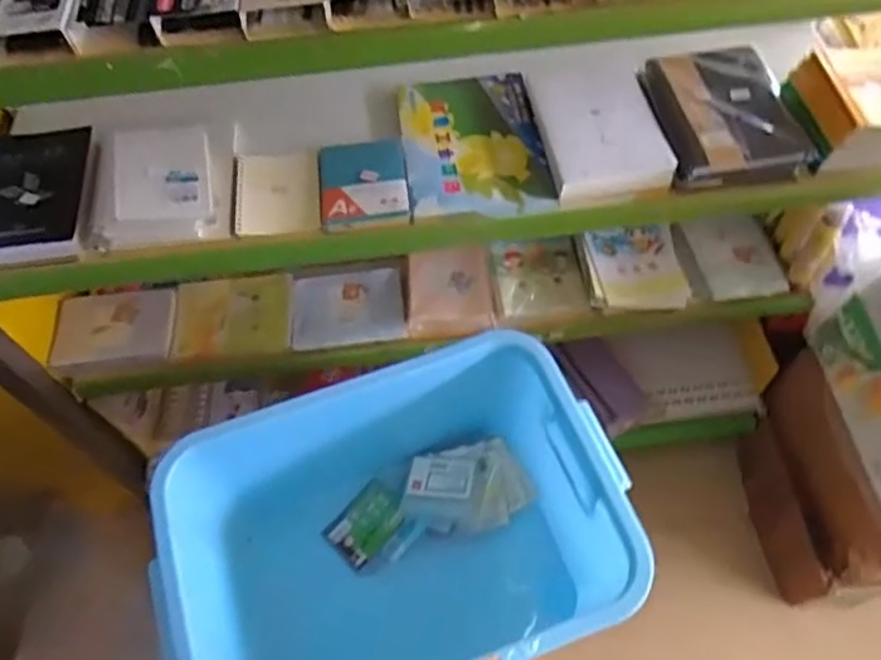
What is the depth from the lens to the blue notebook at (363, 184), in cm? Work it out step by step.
Edge pixels: (319, 189), (407, 180)
Real span across the line of sight ~ 11.6 cm
Span in pixels = sqrt((407 - 319)**2 + (189 - 180)**2) = 88 px
Focal length ~ 700 px
Distance = focal length * real span / span in pixels = 700 * 11.6 / 88 = 92.3 cm
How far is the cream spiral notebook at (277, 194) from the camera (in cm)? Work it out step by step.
Edge pixels: (234, 194), (319, 194)
Real span across the line of sight ~ 11.3 cm
Span in pixels = 319 - 234 = 85 px
Distance = focal length * real span / span in pixels = 700 * 11.3 / 85 = 93.1 cm
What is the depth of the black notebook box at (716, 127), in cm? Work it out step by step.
Edge pixels: (704, 51), (752, 184)
Real span across the line of sight ~ 18.9 cm
Span in pixels = sqrt((752 - 704)**2 + (184 - 51)**2) = 141 px
Distance = focal length * real span / span in pixels = 700 * 18.9 / 141 = 93.8 cm
